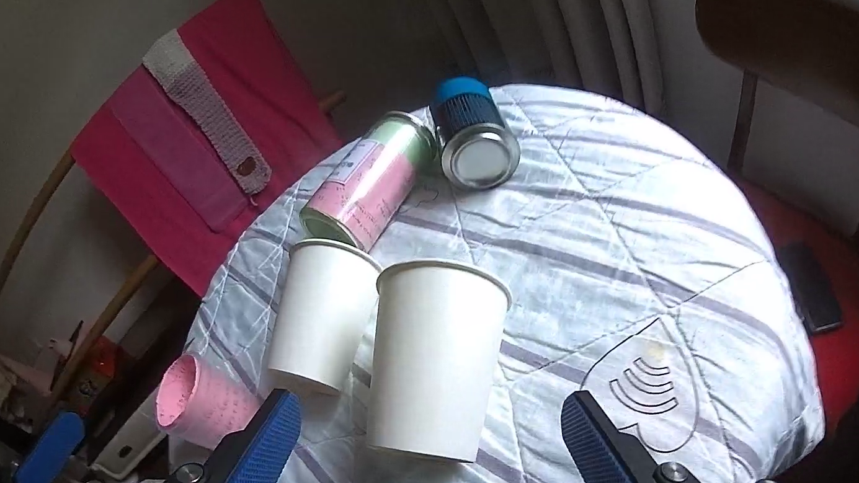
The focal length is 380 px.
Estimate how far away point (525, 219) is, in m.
0.269
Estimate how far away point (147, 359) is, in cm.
122.9
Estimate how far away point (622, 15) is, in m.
0.518
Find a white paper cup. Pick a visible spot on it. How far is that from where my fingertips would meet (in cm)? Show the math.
Where the fingertips would meet: pixel (431, 400), depth: about 12.9 cm
White paper cup: pixel (441, 313), depth: about 17.2 cm
Forward = object depth - fingertip depth = 17.2 - 12.9 = 4.3 cm
Right of the fingertips: about 0.5 cm
Down from the fingertips: about -2.8 cm
Total distance = sqrt(forward^2 + right^2 + down^2) = sqrt(4.3^2 + 0.5^2 + (-2.8)^2) = 5.2 cm
